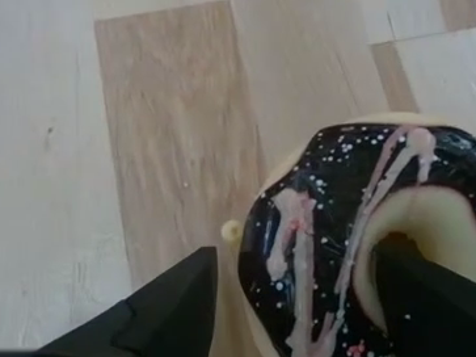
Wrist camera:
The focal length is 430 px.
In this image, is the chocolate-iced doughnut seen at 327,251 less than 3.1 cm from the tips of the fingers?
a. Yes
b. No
a
